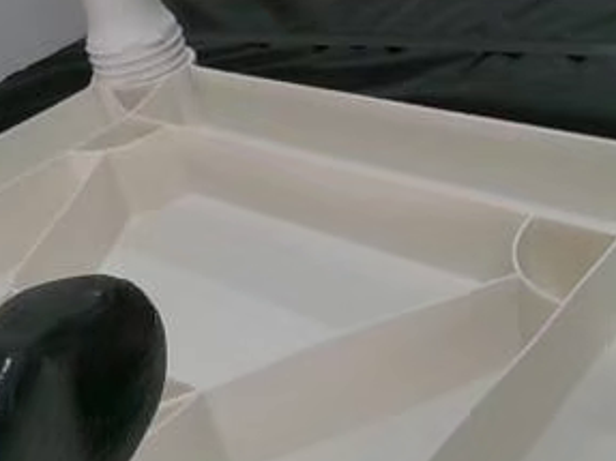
nearer of pixel 52,331 and pixel 589,339: pixel 52,331
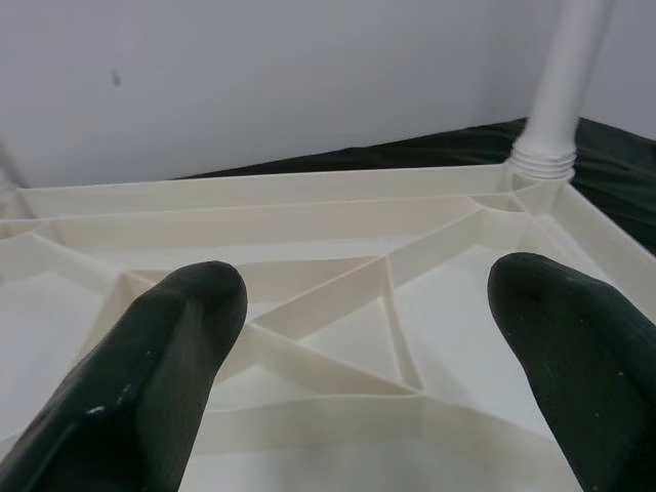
nearer of pixel 391,446 and pixel 150,321: pixel 150,321
